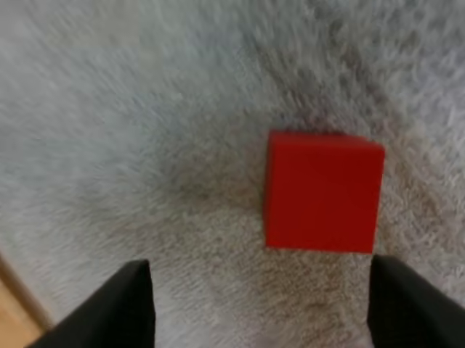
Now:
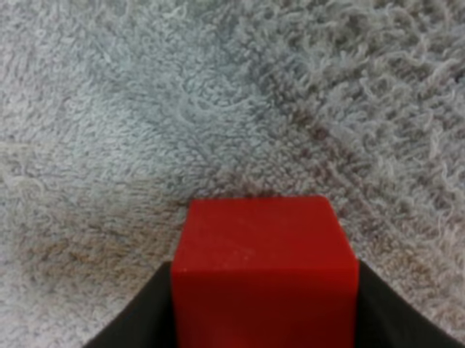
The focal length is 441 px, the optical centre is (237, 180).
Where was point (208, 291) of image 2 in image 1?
[316, 166]
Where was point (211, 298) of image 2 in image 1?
[317, 170]
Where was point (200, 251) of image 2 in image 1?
[308, 147]
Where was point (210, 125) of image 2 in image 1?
[311, 79]
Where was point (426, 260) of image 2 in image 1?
[433, 196]
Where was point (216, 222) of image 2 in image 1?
[309, 140]
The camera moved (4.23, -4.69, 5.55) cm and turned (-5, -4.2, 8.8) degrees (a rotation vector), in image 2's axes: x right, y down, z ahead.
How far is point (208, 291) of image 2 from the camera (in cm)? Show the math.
Match in image 1: (316, 166)
Lens distortion: small
Without the rotation = (316, 166) rotated by (5, 4.2, -8.8) degrees = (344, 112)
Parallax in y = 112 - 291 = -179 px
Pixels from centre = 112 - 180 = -68 px
Depth = (focal length * move down - pixels from centre * move ahead) / parallax = (441 * (-4.69) - (-68) * 5.55) / (-179) = (-2068.29 - (-377.4)) / (-179) = -1690.89 / (-179) = 9.4 cm
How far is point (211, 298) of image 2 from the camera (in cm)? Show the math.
Match in image 1: (317, 170)
Lens distortion: small
Without the rotation = (317, 170) rotated by (5, 4.2, -8.8) degrees = (346, 116)
Parallax in y = 116 - 298 = -182 px
Pixels from centre = 116 - 180 = -64 px
Depth = (focal length * move down - pixels from centre * move ahead) / parallax = (441 * (-4.69) - (-64) * 5.55) / (-182) = (-2068.29 - (-355.2)) / (-182) = -1713.09 / (-182) = 9.4 cm
